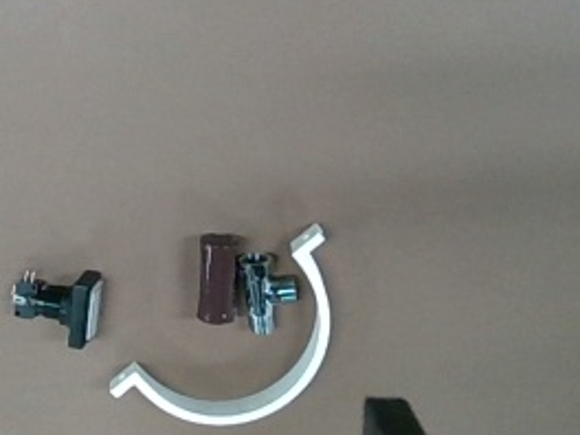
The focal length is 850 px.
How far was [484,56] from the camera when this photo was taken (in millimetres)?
625

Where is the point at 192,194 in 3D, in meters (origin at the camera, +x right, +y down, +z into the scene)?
(-0.073, -0.017, 0.628)

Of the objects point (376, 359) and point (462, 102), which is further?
point (376, 359)

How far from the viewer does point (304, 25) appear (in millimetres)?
603

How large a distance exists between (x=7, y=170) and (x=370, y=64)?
275 mm

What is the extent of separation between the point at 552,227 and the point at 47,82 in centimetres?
38.7

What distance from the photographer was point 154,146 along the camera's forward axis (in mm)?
615

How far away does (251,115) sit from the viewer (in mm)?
617

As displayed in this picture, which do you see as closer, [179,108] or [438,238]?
[179,108]

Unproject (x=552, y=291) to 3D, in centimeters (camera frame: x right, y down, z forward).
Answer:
(19.3, 5.3, 68.1)

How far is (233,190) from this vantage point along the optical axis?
0.631 m

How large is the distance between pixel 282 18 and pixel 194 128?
0.101 metres

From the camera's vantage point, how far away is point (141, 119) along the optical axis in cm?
60.9

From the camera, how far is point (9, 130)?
0.599 m

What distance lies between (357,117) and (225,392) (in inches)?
9.22

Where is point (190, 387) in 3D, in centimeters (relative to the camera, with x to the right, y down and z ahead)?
(-7.9, 13.0, 67.0)

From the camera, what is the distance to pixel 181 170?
0.622 m

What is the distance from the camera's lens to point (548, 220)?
665mm

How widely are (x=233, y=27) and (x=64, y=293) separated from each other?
0.759ft

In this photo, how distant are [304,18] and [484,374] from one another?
306mm
